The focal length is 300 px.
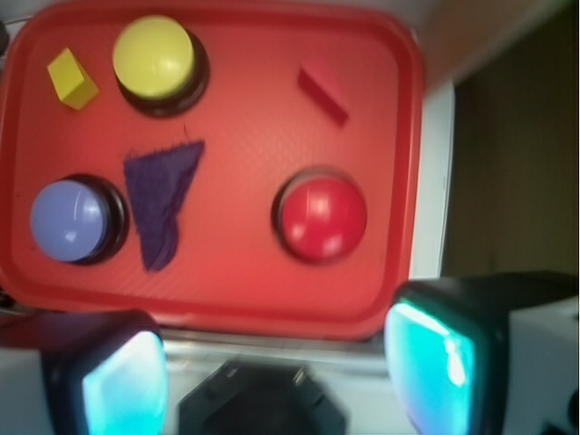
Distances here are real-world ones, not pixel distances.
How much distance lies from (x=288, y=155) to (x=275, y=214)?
0.059 metres

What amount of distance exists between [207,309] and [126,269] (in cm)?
8.7

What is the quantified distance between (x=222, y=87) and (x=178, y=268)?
179 mm

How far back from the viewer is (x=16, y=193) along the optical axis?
0.934ft

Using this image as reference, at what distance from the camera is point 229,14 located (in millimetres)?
275

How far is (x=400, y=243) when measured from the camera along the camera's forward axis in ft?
0.923

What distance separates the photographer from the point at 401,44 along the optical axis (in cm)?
27.8

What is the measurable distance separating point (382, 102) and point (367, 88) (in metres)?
0.021

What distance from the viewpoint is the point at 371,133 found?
28.6cm

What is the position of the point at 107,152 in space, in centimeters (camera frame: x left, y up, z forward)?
(16.3, 6.7, 28.3)

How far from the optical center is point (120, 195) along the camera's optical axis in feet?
0.914

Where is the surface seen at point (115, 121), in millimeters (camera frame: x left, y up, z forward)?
(155, 97, 282)

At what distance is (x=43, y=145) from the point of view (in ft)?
0.929

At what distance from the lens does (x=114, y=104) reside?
0.282 meters

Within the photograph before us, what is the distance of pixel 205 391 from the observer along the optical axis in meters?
0.261

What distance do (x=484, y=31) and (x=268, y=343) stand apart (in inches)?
12.21

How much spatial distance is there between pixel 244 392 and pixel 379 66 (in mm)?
330

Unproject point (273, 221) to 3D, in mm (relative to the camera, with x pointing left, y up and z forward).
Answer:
(2, 0, 277)
